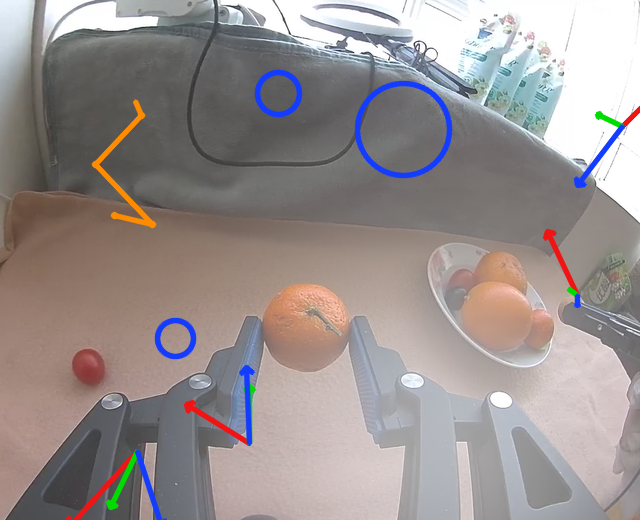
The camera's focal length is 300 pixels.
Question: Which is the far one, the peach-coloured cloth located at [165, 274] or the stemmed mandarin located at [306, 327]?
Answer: peach-coloured cloth

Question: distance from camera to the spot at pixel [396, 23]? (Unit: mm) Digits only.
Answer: 495

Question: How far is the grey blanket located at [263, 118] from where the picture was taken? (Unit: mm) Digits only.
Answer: 239

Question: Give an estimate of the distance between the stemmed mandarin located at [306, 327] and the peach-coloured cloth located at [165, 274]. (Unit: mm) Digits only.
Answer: 184

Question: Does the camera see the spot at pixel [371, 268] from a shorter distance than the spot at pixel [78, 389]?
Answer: No

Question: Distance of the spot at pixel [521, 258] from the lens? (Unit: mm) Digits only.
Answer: 416

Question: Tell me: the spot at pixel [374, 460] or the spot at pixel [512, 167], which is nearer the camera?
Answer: spot at pixel [374, 460]

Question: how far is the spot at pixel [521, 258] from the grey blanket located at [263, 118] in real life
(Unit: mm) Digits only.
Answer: 439

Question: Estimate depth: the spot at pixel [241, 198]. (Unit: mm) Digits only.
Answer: 284

